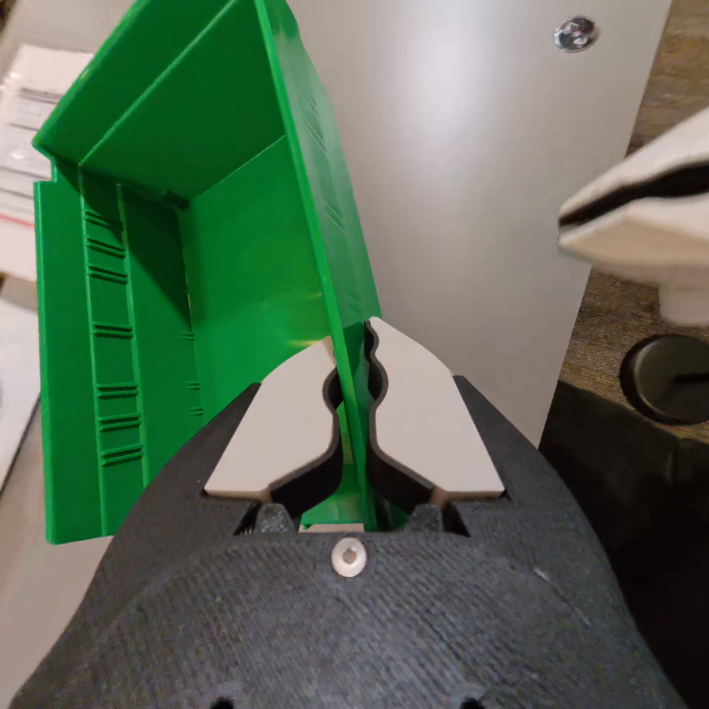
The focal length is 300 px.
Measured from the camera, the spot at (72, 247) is 21.2 centimetres away.
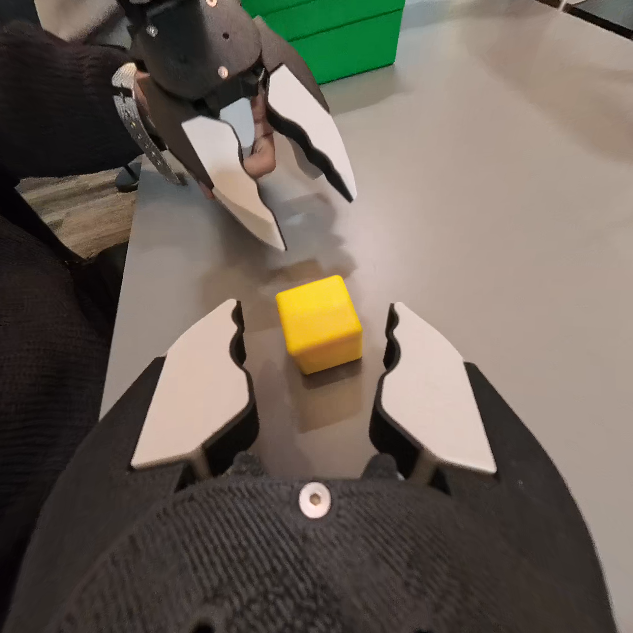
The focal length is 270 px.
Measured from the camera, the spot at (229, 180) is 16.3 centimetres away.
